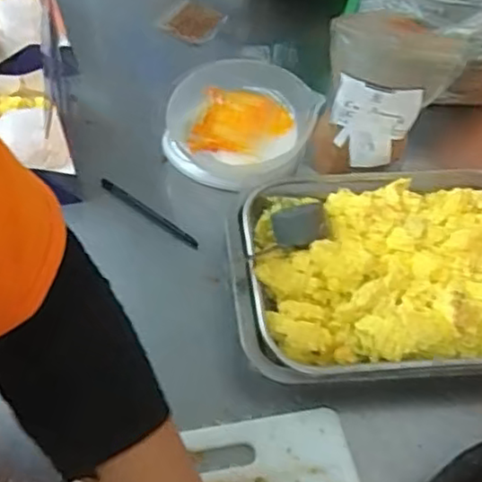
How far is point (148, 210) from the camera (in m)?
0.71
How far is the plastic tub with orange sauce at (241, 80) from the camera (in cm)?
71.4
